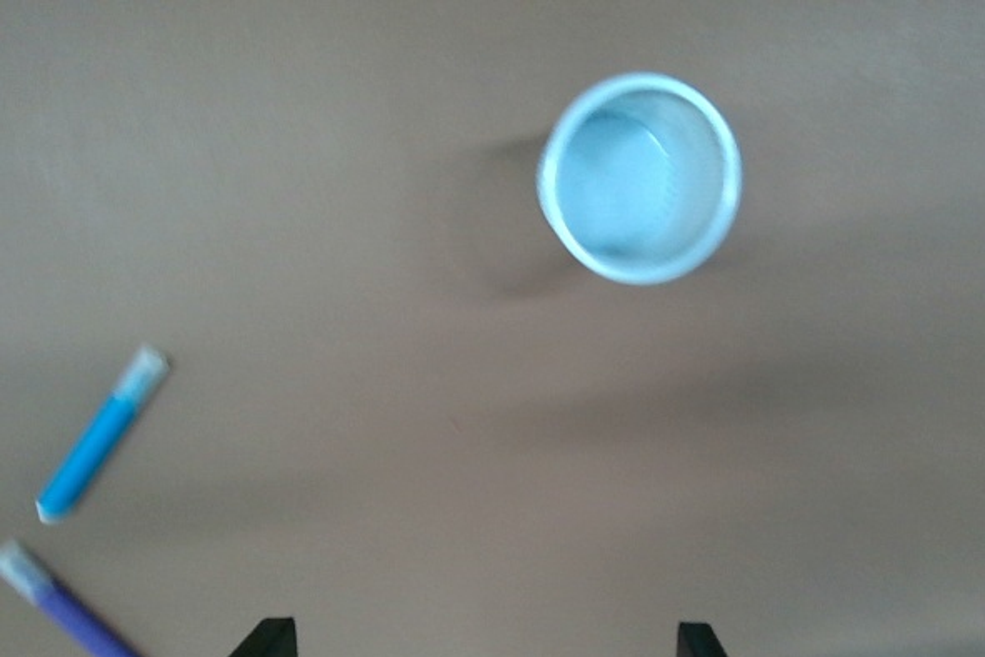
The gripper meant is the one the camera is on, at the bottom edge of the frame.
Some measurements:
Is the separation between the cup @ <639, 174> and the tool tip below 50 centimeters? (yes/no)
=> Yes
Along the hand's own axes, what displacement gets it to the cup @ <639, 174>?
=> 0.074 meters right, 0.169 meters up and 0.241 meters forward
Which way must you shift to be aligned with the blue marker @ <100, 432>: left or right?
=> Left
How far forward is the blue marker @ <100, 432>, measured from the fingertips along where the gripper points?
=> 0.238 meters
